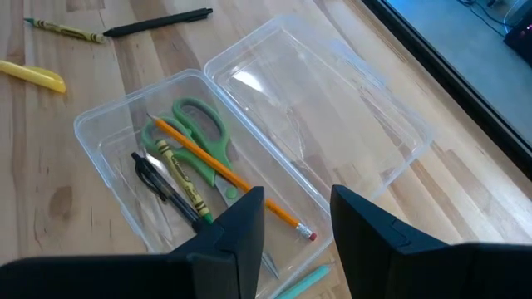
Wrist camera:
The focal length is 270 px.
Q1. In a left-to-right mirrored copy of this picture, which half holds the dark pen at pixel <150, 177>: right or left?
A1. right

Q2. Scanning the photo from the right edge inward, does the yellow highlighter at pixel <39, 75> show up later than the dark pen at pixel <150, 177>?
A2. yes

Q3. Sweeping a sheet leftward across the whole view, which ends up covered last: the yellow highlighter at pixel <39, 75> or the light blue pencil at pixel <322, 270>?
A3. the yellow highlighter

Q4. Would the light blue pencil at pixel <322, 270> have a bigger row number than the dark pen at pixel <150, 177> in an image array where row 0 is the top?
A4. yes

